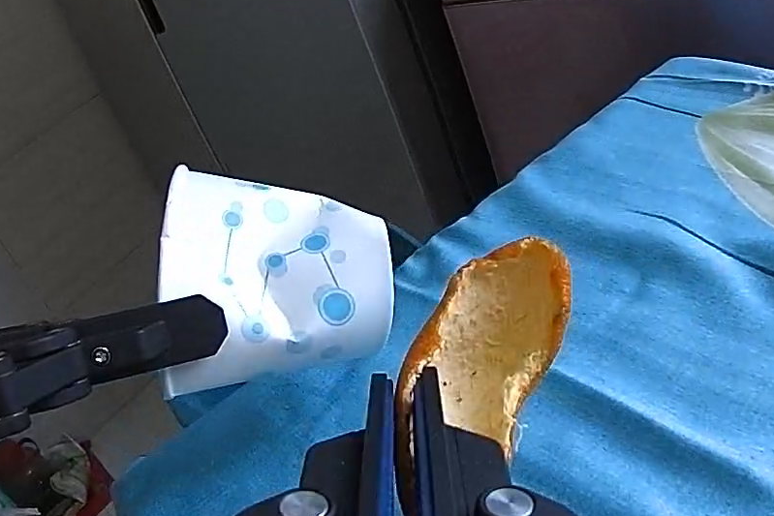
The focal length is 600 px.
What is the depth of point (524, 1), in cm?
61.7
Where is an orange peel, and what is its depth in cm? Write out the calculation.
Location: (490, 341)
Opposite edges: (406, 352), (523, 405)
Span in the image = sqrt((523 - 406)^2 + (405 - 352)^2) = 128 px
True span: about 2.8 cm
Distance from the camera = focal length * true span / span in the image = 600 * 2.8 / 128 = 13.1 cm
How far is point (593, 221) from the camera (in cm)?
27.4
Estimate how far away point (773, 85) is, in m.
0.302
